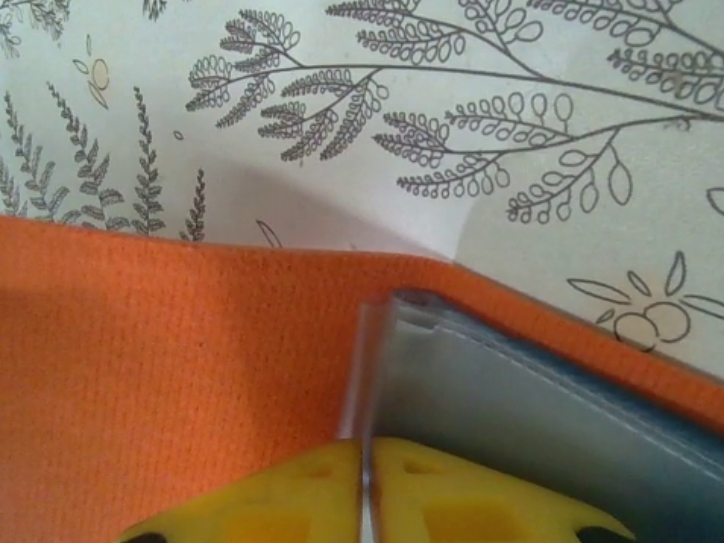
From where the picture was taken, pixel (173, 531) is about 6.6 centimetres away.
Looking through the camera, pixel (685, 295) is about 6.8 centimetres away.
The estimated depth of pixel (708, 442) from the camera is 6.7 centimetres.
